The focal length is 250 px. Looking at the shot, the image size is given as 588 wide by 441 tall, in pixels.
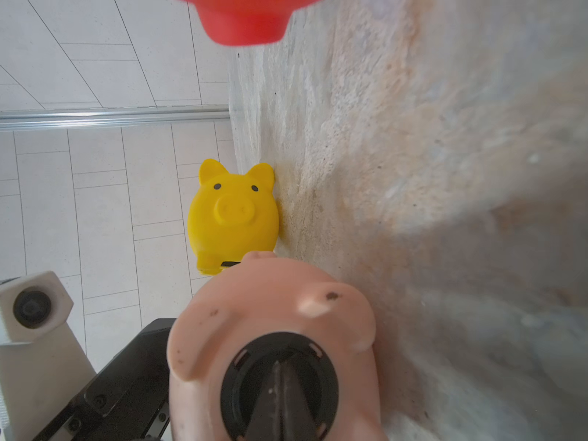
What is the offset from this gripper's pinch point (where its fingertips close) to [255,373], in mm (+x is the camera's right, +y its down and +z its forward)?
(-10, 1, 2)

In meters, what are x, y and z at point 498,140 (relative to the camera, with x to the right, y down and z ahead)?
(0.050, -0.018, 0.065)

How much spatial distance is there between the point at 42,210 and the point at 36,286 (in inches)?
27.92

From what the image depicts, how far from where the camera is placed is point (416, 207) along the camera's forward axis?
3.59 inches

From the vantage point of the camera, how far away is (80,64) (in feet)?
1.76

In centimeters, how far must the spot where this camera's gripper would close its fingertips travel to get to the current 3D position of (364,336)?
3.7

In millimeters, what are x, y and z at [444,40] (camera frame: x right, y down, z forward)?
(42, -47, 75)

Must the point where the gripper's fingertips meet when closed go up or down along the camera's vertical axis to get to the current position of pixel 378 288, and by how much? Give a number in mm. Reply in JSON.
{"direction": "up", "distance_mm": 25}

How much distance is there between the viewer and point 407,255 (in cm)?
9.8

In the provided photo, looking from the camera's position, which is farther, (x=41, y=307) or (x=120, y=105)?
(x=120, y=105)

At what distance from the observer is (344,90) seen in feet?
0.41

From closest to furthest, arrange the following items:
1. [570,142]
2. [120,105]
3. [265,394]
1. [570,142]
2. [265,394]
3. [120,105]

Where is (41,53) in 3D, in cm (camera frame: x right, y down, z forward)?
(-51.8, -32.0, 49.5)

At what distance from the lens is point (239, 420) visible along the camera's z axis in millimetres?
90

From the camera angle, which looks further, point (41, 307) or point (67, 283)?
point (67, 283)

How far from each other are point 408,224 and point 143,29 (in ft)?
2.11

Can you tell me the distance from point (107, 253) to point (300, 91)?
713 millimetres

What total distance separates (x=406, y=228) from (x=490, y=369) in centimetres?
4.6

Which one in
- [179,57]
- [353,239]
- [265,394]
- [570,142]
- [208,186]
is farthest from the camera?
[179,57]

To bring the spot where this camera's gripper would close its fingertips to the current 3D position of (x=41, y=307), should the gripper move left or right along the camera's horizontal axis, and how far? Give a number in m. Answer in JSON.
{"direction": "left", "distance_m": 0.146}

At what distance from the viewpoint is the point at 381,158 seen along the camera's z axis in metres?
0.11

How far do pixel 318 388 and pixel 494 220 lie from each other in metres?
0.08

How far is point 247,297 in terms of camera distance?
0.335ft

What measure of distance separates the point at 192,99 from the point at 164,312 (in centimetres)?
57.2

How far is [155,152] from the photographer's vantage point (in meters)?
0.72

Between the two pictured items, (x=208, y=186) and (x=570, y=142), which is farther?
(x=208, y=186)

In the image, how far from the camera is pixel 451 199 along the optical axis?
7.8 centimetres
